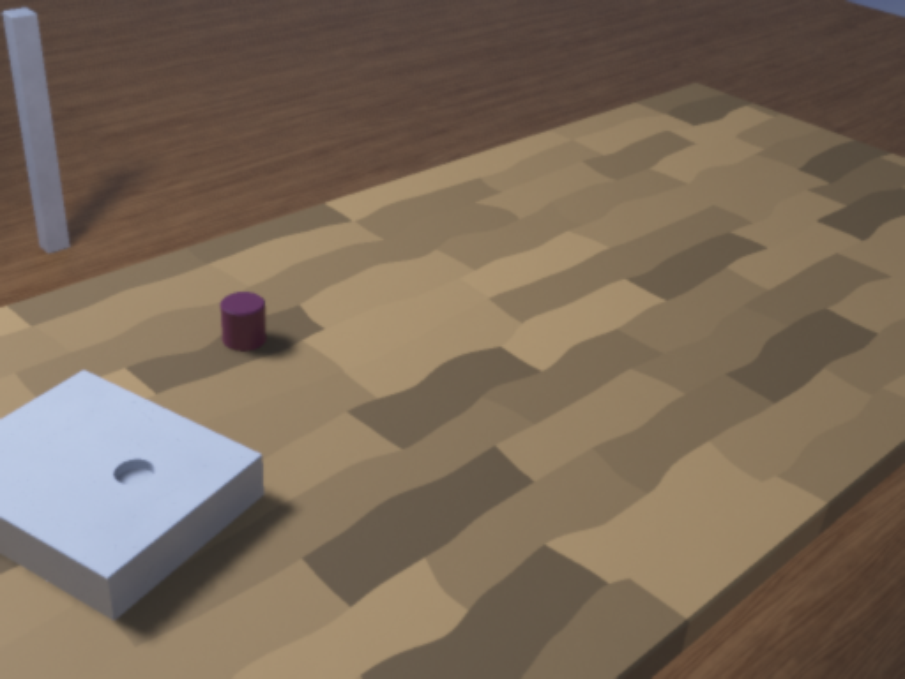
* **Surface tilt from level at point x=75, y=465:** 0°
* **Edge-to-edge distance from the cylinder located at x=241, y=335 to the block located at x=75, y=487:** 4.5 inches
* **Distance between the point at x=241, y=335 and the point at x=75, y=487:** 8.4 inches
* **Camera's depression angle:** 33°
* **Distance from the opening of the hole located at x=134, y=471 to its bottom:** 0.3 inches
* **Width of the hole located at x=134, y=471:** 1.0 inches
